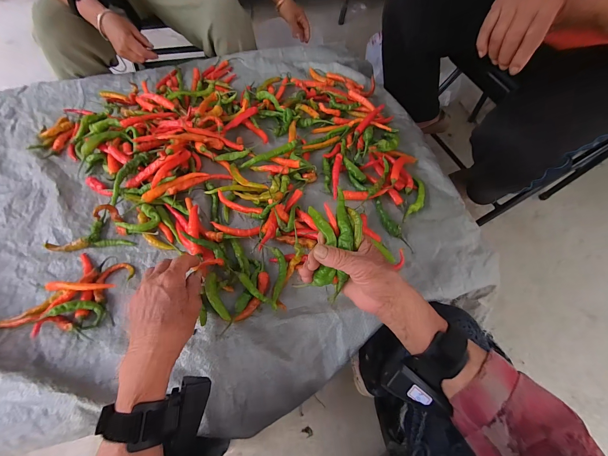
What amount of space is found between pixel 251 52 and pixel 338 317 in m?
0.777

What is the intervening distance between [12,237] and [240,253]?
0.389 metres

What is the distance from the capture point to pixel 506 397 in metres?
0.251

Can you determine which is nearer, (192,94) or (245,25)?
(192,94)

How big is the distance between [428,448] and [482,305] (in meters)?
0.277

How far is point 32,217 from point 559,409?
0.776 m

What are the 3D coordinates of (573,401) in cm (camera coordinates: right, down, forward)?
(68.0, 43.8, 66.3)

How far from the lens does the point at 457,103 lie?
1.328m

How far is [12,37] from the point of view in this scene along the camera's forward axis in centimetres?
133.8

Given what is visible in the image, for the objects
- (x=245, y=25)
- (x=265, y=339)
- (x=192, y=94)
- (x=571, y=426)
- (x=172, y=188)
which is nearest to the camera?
(x=571, y=426)

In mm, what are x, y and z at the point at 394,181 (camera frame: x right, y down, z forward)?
(171, -88, 497)

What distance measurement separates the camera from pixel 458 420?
10.72 inches

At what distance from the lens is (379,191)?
1.620 feet

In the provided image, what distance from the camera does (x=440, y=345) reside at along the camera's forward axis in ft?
0.889

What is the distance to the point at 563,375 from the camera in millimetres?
705

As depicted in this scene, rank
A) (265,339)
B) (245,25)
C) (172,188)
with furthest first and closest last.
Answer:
1. (245,25)
2. (172,188)
3. (265,339)

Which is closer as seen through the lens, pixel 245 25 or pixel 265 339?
pixel 265 339

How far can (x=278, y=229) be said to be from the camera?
43.7cm

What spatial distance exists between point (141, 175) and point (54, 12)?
1.639 feet

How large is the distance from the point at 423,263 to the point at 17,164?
80.2cm

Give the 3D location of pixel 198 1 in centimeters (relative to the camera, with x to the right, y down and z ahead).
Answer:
(-28.7, -61.3, 71.2)

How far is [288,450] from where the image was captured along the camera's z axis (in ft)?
2.068

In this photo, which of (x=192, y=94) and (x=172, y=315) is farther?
(x=192, y=94)
